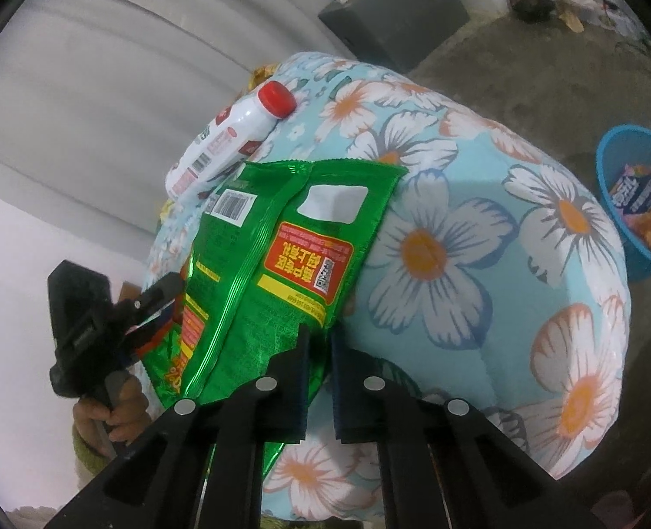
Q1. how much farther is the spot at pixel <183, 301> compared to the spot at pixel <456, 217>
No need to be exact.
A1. 4 inches.

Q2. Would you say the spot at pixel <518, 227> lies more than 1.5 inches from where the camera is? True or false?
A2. True.

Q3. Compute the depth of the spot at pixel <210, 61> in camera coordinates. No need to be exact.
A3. 31 inches.

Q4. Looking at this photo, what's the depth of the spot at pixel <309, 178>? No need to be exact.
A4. 6 inches.

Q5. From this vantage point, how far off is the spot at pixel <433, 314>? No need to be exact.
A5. 4 inches.

